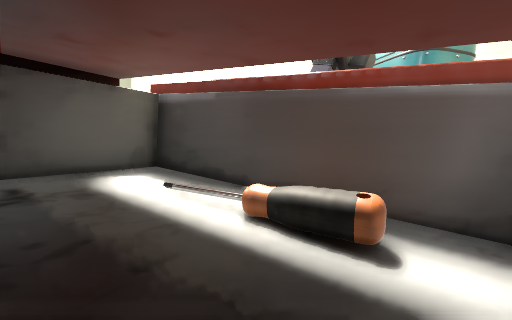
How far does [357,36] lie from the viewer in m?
0.15

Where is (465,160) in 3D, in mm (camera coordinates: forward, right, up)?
(188, 159, 0)

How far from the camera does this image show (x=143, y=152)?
14.82 inches

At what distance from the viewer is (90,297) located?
94 millimetres

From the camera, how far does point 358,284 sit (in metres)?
0.12

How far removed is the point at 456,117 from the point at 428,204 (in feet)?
0.23

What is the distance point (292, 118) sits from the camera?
0.26 metres

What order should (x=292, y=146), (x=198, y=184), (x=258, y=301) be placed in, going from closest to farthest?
(x=258, y=301) < (x=292, y=146) < (x=198, y=184)

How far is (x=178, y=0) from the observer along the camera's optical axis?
120 mm

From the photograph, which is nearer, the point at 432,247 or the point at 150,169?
the point at 432,247

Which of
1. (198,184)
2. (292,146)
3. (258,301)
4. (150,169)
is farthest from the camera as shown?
(150,169)

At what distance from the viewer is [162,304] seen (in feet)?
0.31

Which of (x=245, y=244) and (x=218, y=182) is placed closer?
(x=245, y=244)

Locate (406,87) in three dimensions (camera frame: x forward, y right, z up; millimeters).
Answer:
(207, 125, 60)

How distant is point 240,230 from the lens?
0.551 ft

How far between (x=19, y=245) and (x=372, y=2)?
0.681ft

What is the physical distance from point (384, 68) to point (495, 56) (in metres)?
3.30

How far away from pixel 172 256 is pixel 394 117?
20.2 centimetres

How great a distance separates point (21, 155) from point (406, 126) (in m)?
0.38

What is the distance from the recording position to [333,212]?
155mm

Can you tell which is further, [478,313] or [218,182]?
[218,182]

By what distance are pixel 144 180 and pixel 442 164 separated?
297 millimetres

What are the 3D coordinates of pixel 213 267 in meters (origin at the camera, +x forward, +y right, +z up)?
(0.121, -0.021, -0.052)
